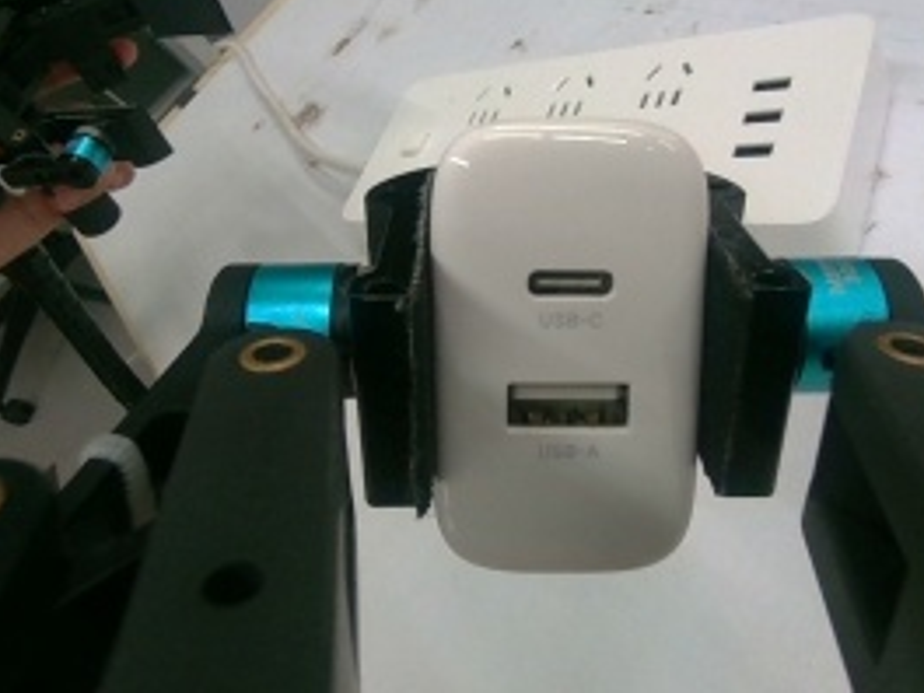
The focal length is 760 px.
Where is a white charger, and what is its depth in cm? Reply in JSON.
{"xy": [568, 334], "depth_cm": 9.5}
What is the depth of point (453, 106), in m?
0.349
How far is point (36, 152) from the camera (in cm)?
27.4
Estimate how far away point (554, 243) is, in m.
0.093
